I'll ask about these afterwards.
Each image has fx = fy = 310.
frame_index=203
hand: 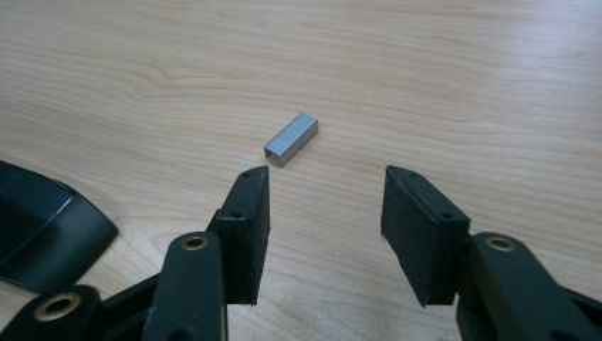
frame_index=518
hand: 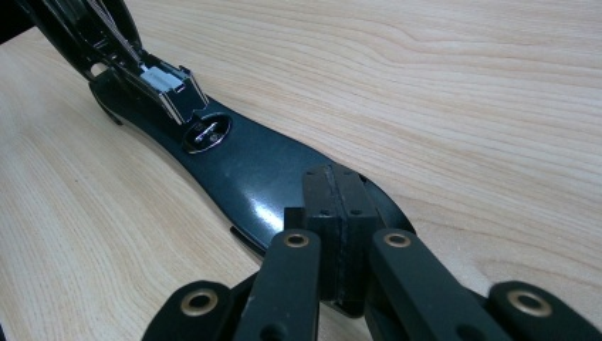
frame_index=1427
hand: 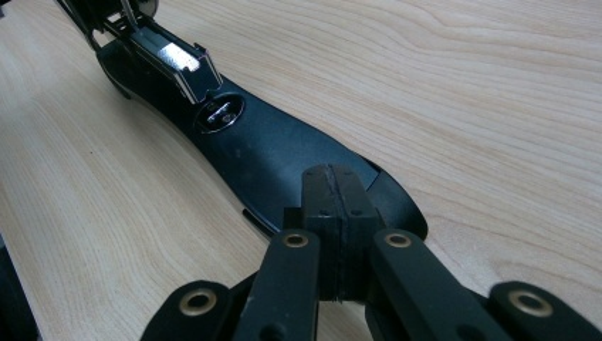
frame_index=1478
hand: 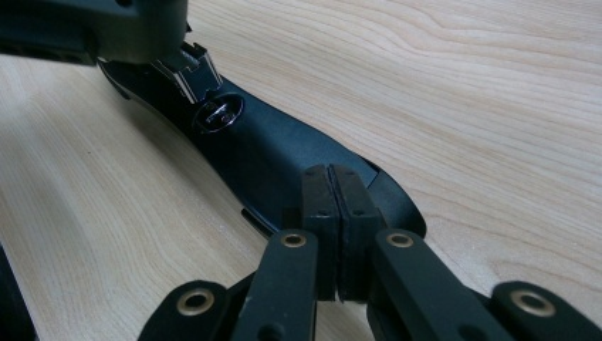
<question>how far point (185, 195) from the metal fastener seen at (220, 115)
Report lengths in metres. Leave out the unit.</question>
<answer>0.042</answer>
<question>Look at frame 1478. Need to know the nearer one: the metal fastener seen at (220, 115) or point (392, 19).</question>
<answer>metal fastener seen at (220, 115)</answer>
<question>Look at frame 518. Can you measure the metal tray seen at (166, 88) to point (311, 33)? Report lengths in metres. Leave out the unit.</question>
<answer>0.128</answer>
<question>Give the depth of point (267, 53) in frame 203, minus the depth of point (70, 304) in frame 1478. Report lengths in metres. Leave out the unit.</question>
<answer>0.125</answer>
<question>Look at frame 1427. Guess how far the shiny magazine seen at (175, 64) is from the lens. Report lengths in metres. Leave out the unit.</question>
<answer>0.136</answer>
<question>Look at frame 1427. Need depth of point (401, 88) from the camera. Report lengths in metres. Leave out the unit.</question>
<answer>0.161</answer>
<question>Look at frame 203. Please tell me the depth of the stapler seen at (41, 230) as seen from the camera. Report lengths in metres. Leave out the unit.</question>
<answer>0.144</answer>
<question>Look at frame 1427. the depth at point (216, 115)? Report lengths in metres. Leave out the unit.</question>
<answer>0.153</answer>
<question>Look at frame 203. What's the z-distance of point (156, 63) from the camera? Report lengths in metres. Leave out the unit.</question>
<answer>0.259</answer>
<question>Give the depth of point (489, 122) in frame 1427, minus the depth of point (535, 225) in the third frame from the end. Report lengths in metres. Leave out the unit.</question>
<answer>0.030</answer>
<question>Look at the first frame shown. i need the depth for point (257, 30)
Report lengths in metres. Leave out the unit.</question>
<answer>0.279</answer>
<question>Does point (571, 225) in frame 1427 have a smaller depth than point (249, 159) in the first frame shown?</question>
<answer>Yes</answer>
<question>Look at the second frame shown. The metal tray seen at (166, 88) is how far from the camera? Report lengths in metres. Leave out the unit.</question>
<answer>0.137</answer>
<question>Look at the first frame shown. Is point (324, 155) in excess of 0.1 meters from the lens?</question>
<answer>Yes</answer>
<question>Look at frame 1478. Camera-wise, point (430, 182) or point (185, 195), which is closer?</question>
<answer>point (430, 182)</answer>
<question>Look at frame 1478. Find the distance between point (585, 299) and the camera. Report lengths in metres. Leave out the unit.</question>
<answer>0.096</answer>
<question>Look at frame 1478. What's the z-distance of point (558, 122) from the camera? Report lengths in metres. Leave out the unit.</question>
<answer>0.133</answer>
